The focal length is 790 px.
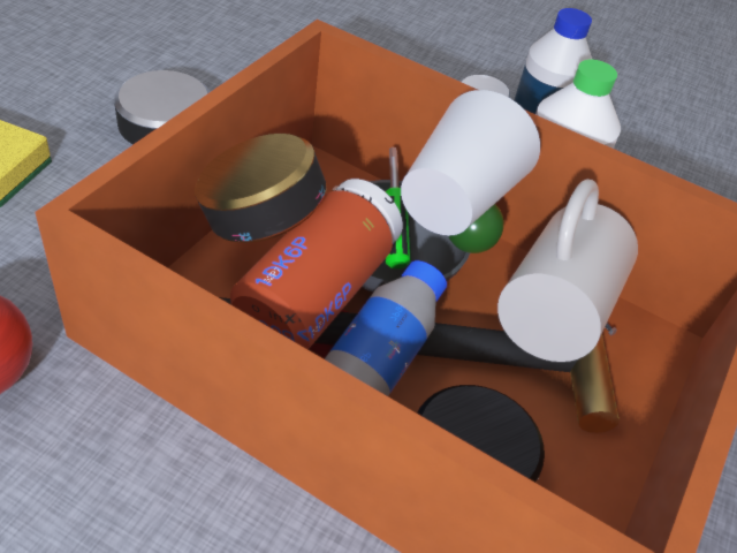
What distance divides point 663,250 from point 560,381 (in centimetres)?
12.8

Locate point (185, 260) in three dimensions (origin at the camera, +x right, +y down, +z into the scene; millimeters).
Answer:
(-142, -12, 610)

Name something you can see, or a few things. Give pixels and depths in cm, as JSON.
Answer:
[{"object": "bottle", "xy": [390, 328], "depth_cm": 50.2}, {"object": "jar", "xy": [320, 263], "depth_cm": 49.2}, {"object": "mug", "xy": [569, 279], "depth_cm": 49.6}, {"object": "can", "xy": [260, 188], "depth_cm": 49.7}]

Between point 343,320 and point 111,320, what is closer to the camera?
point 111,320

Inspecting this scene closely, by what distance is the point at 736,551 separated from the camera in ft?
1.657

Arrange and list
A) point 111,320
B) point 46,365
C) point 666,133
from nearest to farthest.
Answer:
point 111,320 < point 46,365 < point 666,133

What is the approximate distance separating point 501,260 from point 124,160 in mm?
312

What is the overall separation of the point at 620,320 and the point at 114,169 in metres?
0.396

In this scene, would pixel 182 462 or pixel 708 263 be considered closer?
pixel 182 462

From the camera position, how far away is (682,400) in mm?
557

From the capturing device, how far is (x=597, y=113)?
60.4 cm

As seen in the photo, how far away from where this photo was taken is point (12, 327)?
486 millimetres

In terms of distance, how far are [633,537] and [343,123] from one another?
406 millimetres

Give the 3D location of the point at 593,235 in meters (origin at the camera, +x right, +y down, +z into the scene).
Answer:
(0.153, -0.028, 0.537)

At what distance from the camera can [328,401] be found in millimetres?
416

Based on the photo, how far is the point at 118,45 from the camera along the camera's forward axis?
0.801 metres

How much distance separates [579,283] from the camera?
0.496 meters

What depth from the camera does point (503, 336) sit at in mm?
561
